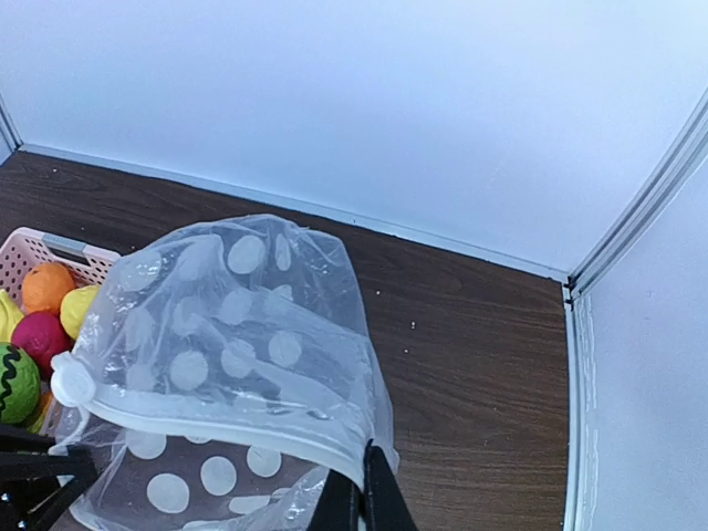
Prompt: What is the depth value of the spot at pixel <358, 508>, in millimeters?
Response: Roughly 70 millimeters.

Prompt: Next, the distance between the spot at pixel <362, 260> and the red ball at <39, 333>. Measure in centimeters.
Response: I'd say 40.1 centimeters.

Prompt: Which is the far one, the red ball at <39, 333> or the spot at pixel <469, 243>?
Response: The spot at pixel <469, 243> lies farther out.

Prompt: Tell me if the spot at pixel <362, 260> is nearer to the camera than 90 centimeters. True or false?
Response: True

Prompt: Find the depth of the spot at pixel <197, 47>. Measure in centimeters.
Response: Roughly 38.6 centimeters from the viewpoint.

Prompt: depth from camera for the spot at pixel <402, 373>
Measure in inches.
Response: About 15.8 inches.

